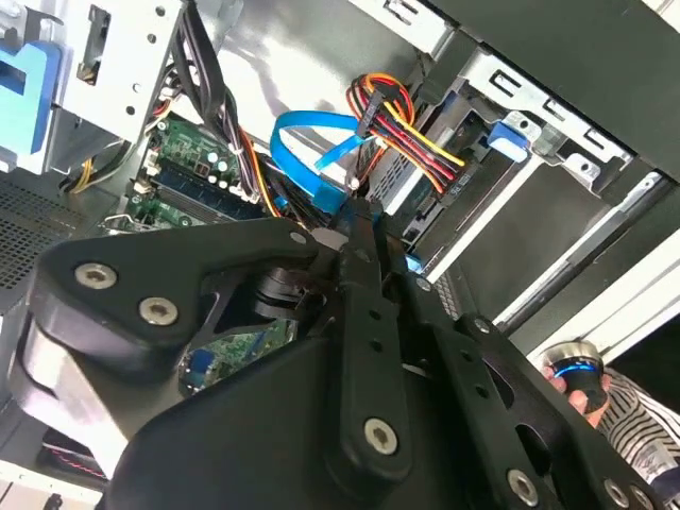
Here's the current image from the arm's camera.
The z-distance from the camera to the spot at (120,90) is 0.164m.
The camera's distance to the spot at (56,322) comes out to 0.065m.
As far as I can tell, the spot at (240,172) is 0.281m from the camera.
Measured in 3D, the distance from the spot at (240,172) to the spot at (56,322) is 0.226m.
The spot at (442,376) sits 0.089m from the camera.
The spot at (225,423) appears at a camera distance of 0.062m.
Between the spot at (70,233) and the spot at (202,36), the one that lies farther from the camera is the spot at (70,233).
